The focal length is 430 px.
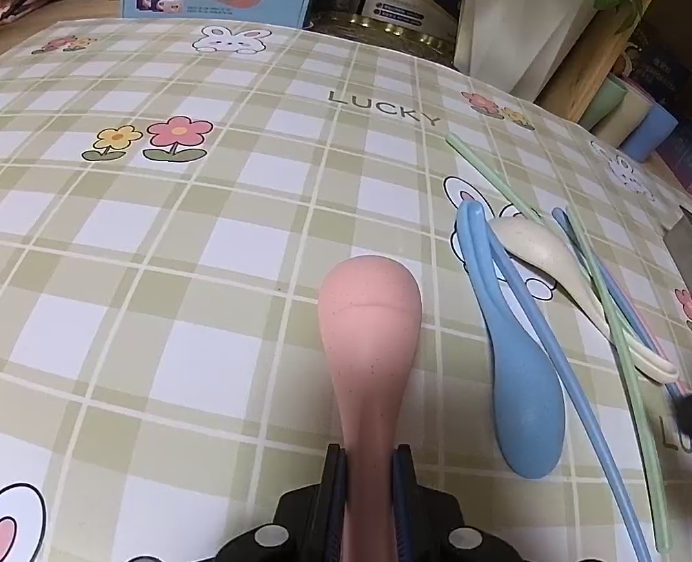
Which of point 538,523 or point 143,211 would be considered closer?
point 538,523

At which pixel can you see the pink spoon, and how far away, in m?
[367,337], 0.130 m

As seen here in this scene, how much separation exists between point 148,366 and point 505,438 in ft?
0.451

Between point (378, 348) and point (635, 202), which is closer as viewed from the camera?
point (378, 348)

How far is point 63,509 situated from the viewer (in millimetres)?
99

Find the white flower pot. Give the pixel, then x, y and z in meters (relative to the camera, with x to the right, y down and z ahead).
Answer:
(513, 34), at (0.189, -0.300, 0.414)

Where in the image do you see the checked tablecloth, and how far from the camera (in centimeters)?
(93, 315), 14.8 centimeters

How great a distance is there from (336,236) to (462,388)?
9.3cm

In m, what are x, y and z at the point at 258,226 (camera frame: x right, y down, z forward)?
(-0.041, -0.026, 0.198)

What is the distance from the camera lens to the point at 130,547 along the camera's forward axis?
0.098m

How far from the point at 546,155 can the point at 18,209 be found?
1.338 feet

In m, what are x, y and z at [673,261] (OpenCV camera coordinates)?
(0.307, -0.032, 0.315)

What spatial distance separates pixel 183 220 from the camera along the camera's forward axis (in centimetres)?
19.1

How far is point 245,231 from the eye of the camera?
19.5 cm

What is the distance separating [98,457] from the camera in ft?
0.374

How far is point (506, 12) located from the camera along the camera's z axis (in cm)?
39.4

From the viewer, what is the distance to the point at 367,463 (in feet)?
0.360

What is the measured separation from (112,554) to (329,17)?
0.665 metres

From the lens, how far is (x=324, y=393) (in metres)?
0.150
